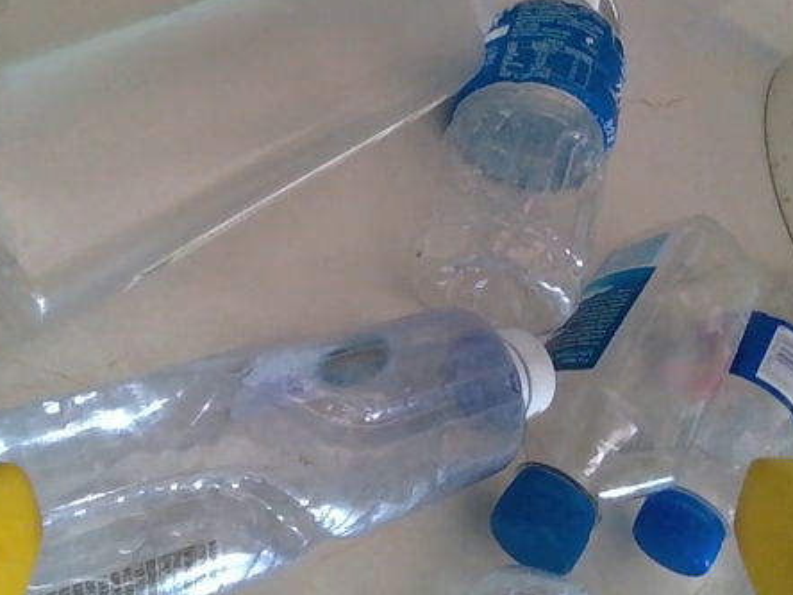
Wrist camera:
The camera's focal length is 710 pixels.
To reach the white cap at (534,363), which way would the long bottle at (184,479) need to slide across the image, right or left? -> Right.
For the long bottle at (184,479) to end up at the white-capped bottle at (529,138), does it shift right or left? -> Right.
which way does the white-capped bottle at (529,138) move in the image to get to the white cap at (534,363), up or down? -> Down.
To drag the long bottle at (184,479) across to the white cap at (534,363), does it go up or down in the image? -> Up.
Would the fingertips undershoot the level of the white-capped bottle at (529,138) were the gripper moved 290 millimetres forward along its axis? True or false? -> False.
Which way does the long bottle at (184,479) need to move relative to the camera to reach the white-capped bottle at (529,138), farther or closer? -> Farther.
